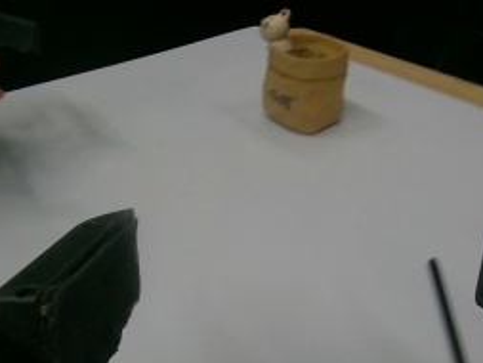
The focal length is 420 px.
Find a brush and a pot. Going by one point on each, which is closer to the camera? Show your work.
Brush: at (457, 350), depth ≈ 22.8 cm
Pot: at (302, 83), depth ≈ 37.5 cm
Compare the depths: 22.8 < 37.5
Answer: brush
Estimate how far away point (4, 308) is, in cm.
6.3
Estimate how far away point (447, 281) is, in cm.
26.7
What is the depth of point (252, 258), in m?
0.288
